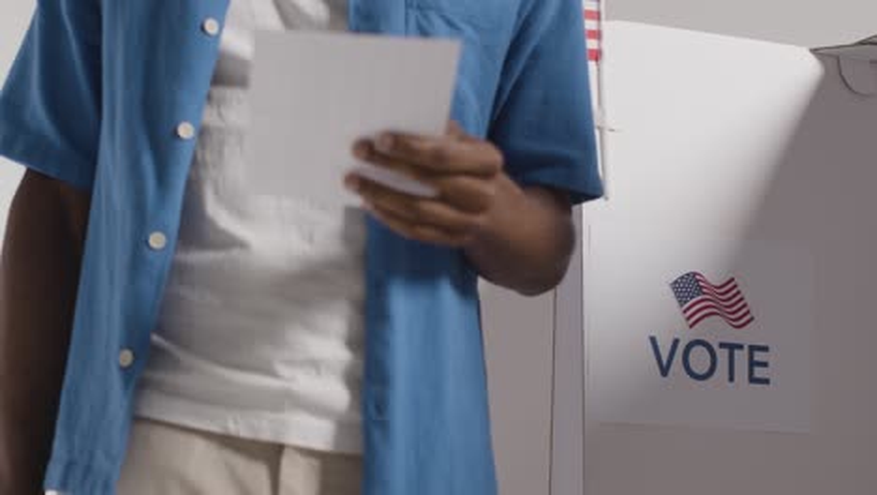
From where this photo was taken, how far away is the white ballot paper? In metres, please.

1.22 m

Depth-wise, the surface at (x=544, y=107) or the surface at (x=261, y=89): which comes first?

the surface at (x=261, y=89)

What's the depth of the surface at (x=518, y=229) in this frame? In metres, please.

1.41 m

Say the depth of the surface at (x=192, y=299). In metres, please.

1.38 m

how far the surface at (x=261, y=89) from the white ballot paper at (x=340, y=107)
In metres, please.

0.06 m

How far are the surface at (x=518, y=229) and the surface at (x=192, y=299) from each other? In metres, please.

0.27 m

